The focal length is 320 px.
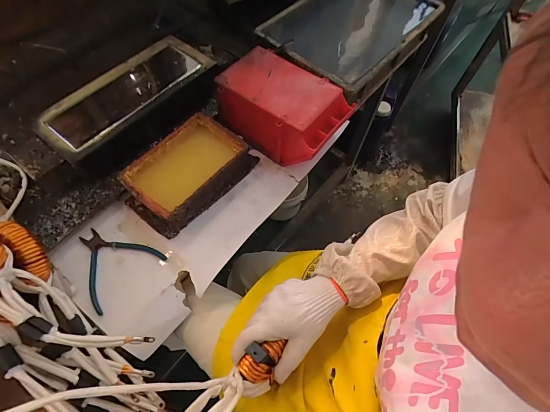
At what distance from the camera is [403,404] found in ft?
0.777

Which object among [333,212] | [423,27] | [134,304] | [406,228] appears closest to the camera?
[406,228]

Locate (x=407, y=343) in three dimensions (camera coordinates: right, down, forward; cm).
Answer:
(10.9, 11.4, 26.6)

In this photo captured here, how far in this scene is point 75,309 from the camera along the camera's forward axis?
0.496 metres

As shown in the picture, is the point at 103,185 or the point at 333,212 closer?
the point at 103,185

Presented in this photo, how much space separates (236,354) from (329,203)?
1.170 meters

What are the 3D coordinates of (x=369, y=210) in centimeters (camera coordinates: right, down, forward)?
(44.9, 1.9, 153.5)

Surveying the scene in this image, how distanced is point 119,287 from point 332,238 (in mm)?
1116

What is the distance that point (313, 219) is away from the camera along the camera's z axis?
1.470 m

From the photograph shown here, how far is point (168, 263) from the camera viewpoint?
0.543 meters

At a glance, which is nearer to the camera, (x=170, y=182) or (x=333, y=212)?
(x=170, y=182)

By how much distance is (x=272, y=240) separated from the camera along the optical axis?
4.151 feet

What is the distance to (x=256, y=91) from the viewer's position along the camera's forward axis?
1.928 feet

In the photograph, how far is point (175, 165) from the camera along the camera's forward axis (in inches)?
23.66

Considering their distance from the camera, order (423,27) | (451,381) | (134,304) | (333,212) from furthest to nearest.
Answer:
1. (333,212)
2. (423,27)
3. (134,304)
4. (451,381)

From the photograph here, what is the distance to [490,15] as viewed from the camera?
2.102m

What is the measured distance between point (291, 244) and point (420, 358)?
1078 mm

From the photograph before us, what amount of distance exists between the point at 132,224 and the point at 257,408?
0.362 m

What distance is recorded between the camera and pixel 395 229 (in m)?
0.434

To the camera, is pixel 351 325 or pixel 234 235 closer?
pixel 351 325

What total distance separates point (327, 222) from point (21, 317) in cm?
122.4

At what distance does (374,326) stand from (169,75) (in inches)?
24.35

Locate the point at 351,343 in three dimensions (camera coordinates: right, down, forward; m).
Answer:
(0.101, 0.181, 0.424)
